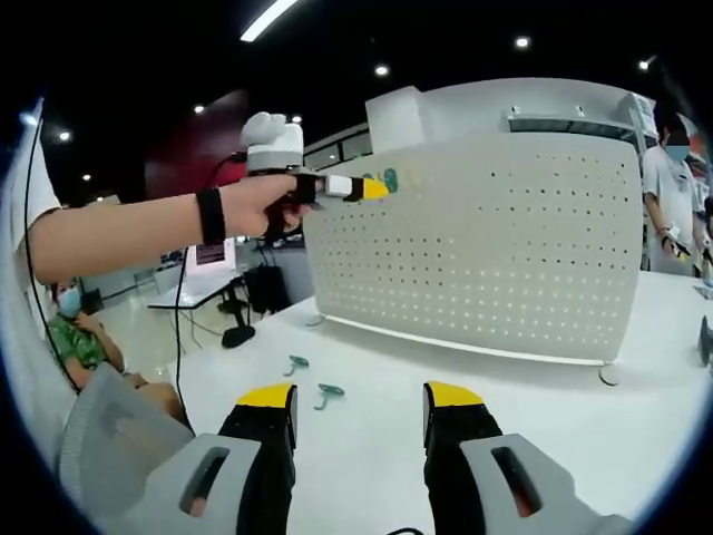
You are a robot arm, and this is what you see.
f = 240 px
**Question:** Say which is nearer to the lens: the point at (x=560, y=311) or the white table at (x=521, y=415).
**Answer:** the white table at (x=521, y=415)

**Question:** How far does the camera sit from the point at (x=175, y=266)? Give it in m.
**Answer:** 3.130 meters

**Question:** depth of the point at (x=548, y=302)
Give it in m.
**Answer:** 0.283 meters

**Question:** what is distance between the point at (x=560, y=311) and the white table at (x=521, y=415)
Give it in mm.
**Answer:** 174 millimeters

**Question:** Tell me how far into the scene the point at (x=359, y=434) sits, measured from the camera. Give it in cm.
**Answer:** 25.6 centimeters

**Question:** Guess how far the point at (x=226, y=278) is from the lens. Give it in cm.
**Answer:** 74.9 centimeters

